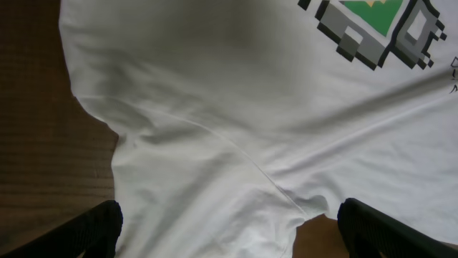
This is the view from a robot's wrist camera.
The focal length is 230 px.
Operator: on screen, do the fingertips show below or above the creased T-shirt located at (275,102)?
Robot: below
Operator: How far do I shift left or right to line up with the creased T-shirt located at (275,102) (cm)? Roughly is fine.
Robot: 4 cm right
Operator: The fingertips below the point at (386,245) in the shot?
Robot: no
